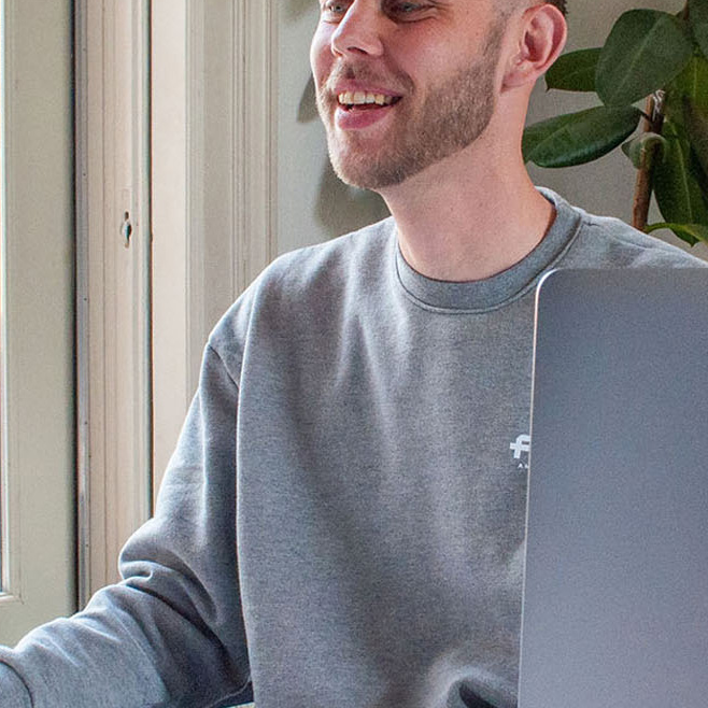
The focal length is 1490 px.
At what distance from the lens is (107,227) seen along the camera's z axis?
2.06m

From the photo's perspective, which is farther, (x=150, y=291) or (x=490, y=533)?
(x=150, y=291)

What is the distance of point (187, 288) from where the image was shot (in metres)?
2.03

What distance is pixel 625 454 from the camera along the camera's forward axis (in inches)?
26.9

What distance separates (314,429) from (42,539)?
744mm

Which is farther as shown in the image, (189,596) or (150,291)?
(150,291)

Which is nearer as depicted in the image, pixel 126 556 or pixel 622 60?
pixel 126 556

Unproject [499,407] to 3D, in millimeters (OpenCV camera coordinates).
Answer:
(132, 48, 1362)

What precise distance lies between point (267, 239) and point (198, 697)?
0.87 m

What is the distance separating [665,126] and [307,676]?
118cm

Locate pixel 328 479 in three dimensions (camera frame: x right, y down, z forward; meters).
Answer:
(-0.02, 0.12, 1.42)

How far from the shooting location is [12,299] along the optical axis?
1988mm

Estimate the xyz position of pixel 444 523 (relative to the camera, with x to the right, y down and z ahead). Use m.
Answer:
(0.08, 0.15, 1.34)

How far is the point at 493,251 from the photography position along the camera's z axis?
145 centimetres

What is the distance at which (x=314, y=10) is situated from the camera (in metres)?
2.21

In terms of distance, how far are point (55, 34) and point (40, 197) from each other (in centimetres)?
23

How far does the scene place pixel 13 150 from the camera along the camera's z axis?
1.99 metres

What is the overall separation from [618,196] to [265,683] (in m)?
1.44

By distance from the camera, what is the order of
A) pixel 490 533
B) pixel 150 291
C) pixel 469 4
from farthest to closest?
pixel 150 291 → pixel 469 4 → pixel 490 533

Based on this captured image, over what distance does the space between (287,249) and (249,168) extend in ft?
0.48

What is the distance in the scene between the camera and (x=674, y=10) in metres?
2.49

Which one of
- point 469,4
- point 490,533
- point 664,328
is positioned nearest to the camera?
point 664,328

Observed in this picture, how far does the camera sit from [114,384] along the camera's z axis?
6.77ft
